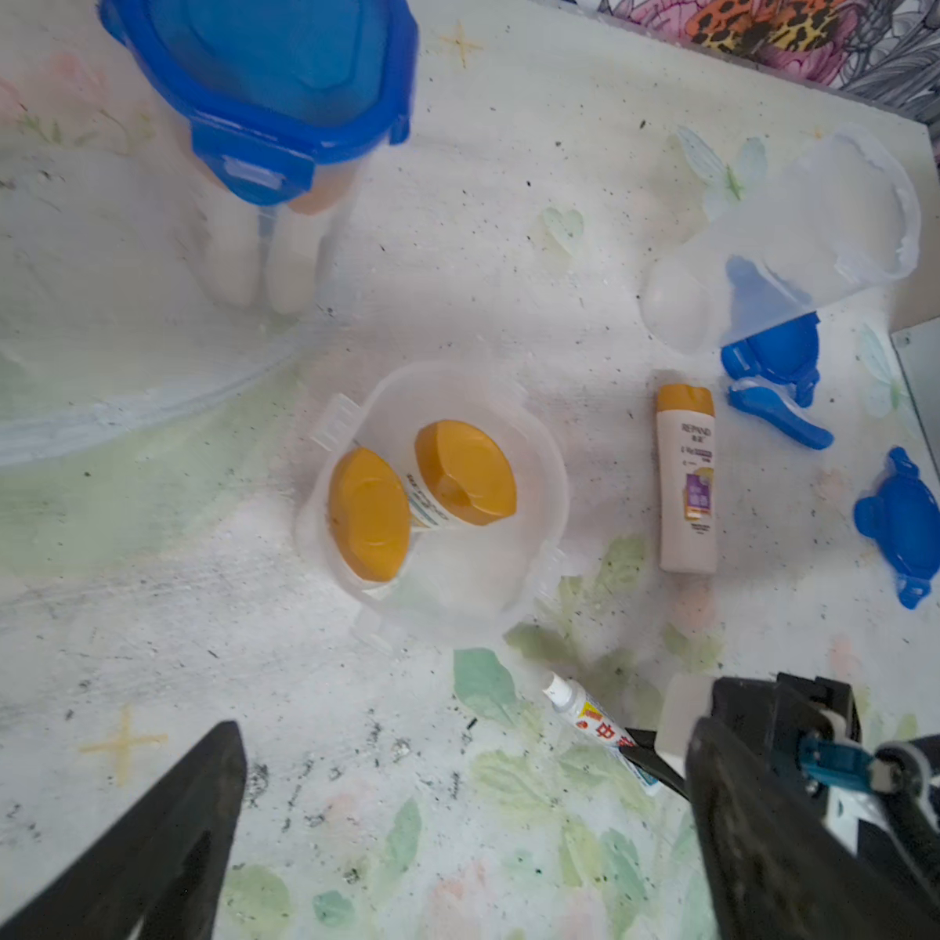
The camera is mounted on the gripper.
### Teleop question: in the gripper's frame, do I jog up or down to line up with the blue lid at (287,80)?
up

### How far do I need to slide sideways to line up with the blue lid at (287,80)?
0.053 m to the left

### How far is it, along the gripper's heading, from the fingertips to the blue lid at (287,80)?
0.119 m

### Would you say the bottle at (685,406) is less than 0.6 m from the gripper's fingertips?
yep

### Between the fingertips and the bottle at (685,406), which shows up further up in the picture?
the bottle at (685,406)

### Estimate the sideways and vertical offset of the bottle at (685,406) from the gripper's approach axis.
0.145 m to the right, 0.046 m down

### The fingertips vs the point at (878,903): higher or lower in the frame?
higher

